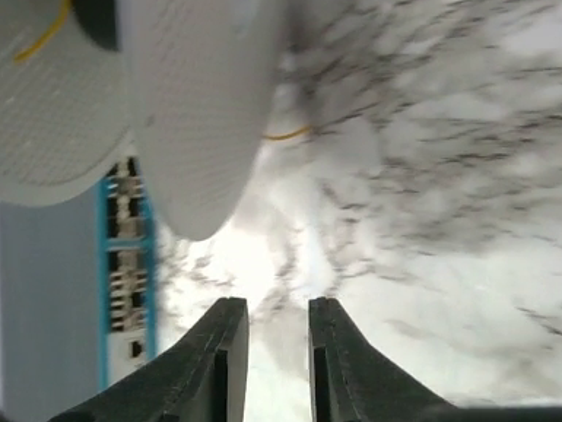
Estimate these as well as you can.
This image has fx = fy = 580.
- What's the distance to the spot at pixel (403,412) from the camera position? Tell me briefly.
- The spot at pixel (403,412) sits 74 millimetres from the camera.
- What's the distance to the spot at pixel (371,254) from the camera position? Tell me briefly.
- The spot at pixel (371,254) sits 254 millimetres from the camera.
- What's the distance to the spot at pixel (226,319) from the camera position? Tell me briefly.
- The spot at pixel (226,319) sits 124 millimetres from the camera.
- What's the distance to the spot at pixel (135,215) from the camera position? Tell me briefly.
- The spot at pixel (135,215) sits 412 millimetres from the camera.
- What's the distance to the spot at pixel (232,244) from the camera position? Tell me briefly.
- The spot at pixel (232,244) sits 342 millimetres from the camera.
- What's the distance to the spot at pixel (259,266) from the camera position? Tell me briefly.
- The spot at pixel (259,266) sits 320 millimetres from the camera.
